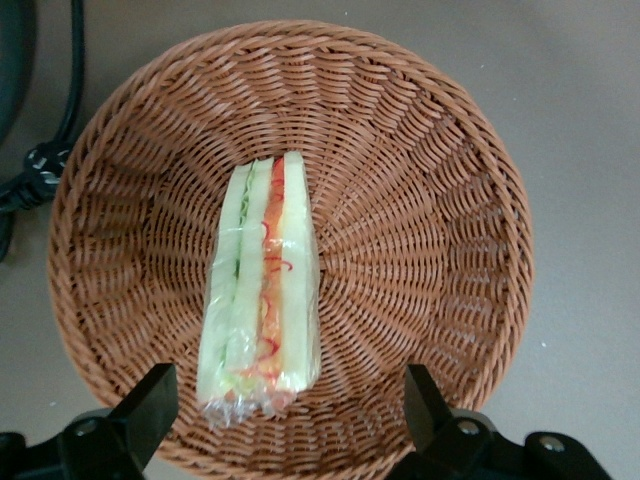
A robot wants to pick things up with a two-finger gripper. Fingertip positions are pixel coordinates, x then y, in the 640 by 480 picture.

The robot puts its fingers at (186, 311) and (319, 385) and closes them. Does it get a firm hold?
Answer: Yes

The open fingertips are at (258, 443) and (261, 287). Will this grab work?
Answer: No

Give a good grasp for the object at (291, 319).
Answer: [[192, 331], [326, 335]]

